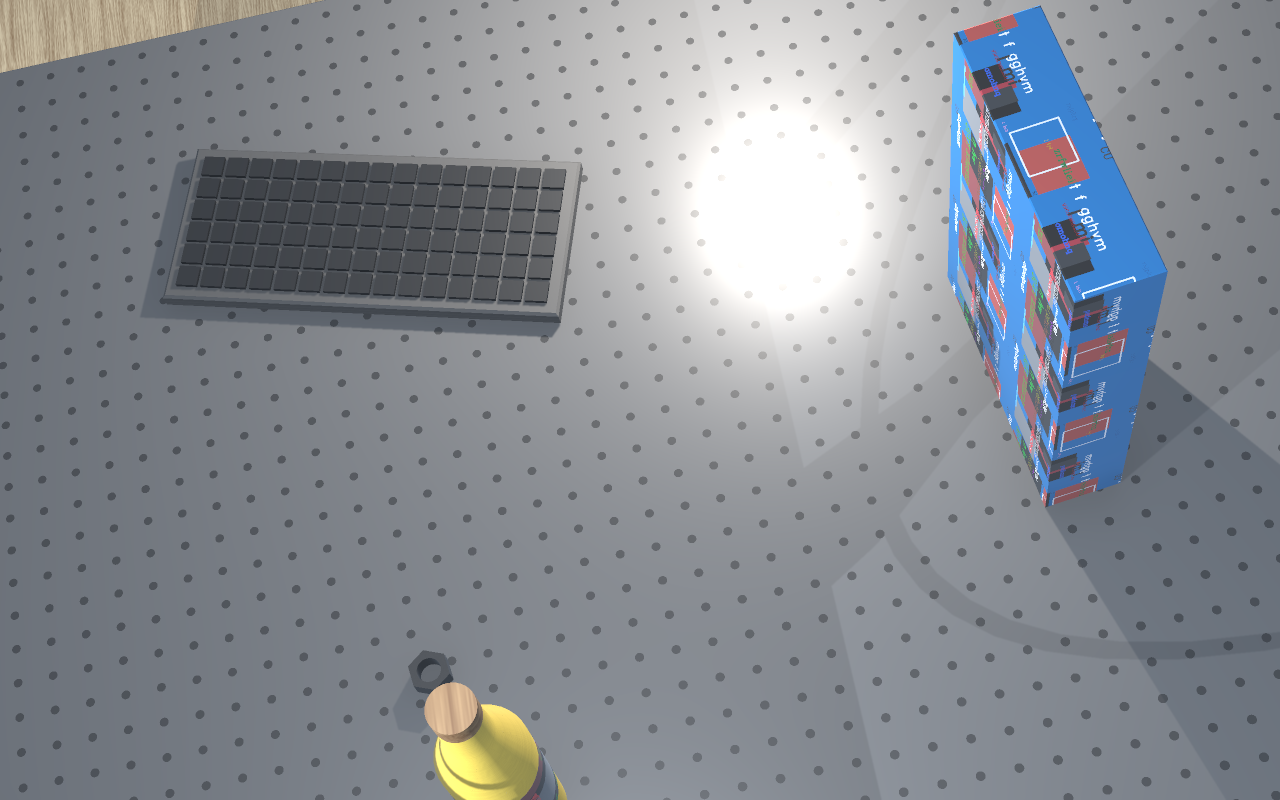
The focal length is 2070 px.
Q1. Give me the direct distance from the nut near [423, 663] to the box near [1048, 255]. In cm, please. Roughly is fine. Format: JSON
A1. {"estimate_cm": 52}

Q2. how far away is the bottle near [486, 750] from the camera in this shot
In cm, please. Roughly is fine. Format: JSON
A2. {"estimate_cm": 119}

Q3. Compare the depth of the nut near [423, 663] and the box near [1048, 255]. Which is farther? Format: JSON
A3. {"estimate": "nut"}

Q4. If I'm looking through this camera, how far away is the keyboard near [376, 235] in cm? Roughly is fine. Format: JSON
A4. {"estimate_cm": 154}

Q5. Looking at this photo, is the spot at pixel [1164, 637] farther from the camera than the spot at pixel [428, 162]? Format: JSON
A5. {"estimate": false}

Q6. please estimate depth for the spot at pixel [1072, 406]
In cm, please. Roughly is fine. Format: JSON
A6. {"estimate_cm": 126}

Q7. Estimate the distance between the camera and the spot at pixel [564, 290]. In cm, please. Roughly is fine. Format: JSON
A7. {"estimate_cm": 151}

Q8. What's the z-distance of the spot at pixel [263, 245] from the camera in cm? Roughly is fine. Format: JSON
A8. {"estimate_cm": 155}

